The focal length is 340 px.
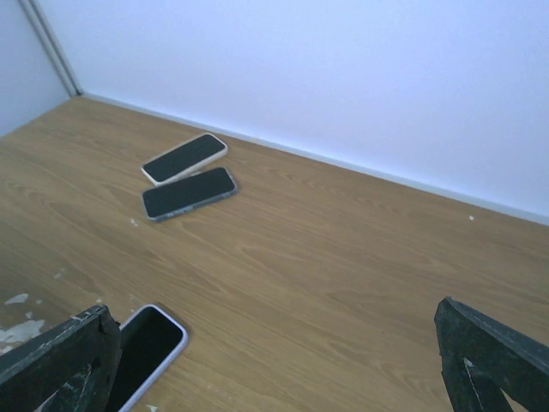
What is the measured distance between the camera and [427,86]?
1.514 feet

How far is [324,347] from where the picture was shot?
14.79 inches

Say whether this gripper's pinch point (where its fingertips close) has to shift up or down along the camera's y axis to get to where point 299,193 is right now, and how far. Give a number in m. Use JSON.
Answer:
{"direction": "up", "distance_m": 0.055}

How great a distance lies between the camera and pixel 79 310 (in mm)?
424

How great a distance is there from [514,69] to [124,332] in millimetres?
560

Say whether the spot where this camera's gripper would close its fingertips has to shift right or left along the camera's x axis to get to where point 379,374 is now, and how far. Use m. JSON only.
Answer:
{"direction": "right", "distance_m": 0.109}

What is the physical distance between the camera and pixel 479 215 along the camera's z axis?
496 millimetres

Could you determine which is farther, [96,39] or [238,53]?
[96,39]

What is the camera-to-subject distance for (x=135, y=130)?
0.71 metres

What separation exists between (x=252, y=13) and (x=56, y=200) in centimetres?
45.0

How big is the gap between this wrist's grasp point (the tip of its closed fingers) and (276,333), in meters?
0.32

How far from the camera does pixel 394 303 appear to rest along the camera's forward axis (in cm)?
40.7

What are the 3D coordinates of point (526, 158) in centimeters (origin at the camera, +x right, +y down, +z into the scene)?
(35.0, -6.8, 46.3)

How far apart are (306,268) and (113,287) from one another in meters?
0.26

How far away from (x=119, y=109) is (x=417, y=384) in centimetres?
79.0

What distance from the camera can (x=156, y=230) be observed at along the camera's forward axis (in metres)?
0.51

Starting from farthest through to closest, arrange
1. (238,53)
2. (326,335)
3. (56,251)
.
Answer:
(238,53) → (56,251) → (326,335)

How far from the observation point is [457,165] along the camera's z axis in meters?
0.52

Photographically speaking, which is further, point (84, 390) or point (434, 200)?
point (434, 200)

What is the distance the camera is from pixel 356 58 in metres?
0.48

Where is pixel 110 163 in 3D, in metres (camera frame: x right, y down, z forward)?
(-0.316, -0.084, 0.636)

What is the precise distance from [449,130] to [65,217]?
2.006ft

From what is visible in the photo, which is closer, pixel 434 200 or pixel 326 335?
pixel 326 335

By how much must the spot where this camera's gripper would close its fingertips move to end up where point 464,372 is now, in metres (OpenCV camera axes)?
(0.046, 0.008, -0.014)

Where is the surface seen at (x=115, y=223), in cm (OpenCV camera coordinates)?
(-25.2, 2.6, 52.6)

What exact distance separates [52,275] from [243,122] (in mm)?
417

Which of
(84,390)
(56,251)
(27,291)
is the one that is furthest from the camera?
(56,251)
